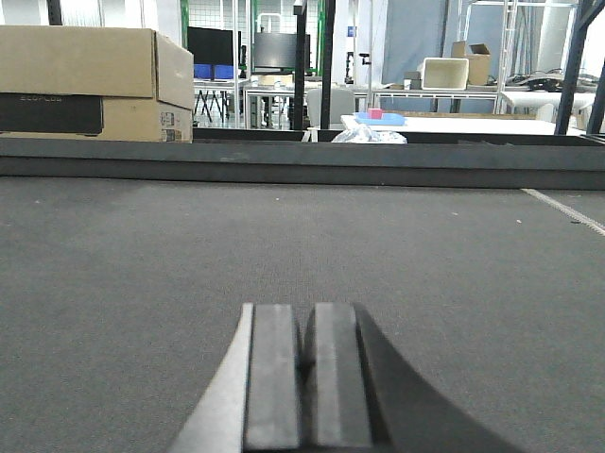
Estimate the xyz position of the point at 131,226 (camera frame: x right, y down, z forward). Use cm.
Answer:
(-24.9, 2.3, 69.0)

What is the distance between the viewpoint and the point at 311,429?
8.0 centimetres

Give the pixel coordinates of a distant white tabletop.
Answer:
(454, 124)

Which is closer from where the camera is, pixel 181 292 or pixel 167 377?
pixel 167 377

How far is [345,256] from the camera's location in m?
0.601

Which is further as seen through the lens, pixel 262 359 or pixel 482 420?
pixel 482 420

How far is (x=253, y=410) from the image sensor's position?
0.083 meters

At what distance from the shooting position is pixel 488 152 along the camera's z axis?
2.987 feet

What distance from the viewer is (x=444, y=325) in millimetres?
450

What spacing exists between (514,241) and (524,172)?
1.029ft

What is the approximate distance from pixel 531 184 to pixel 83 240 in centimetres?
80.8

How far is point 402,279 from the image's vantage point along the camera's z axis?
54.1cm

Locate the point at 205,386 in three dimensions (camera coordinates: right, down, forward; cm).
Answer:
(-7.3, 13.4, 35.7)

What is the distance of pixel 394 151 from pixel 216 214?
15.00 inches

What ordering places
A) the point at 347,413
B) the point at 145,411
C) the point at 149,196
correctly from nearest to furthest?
the point at 347,413, the point at 145,411, the point at 149,196

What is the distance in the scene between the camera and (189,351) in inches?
15.70

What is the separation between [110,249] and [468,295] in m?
0.438

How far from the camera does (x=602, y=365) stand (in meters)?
0.392
